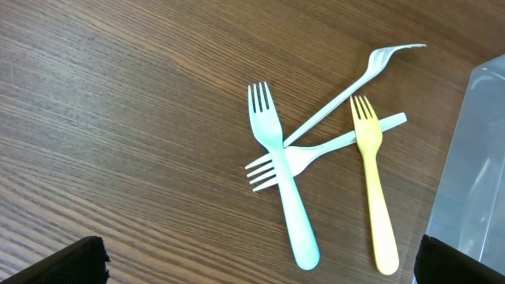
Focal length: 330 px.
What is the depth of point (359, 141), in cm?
28.7
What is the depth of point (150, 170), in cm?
25.2
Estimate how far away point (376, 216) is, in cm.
28.3
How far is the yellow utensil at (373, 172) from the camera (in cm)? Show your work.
Physical size ≈ 15.8 cm
Edge pixels: (362, 96), (390, 274)
Size in the image = √((390 − 362)² + (274 − 96)²) = 180 px
Depth = focal length × physical size / size in the image = 330 × 15.8 / 180 = 29.0 cm
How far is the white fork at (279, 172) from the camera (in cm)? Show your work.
Physical size ≈ 15.9 cm
Edge pixels: (253, 85), (309, 269)
Size in the image = √((309 − 253)² + (269 − 85)²) = 192 px
Depth = focal length × physical size / size in the image = 330 × 15.9 / 192 = 27.3 cm
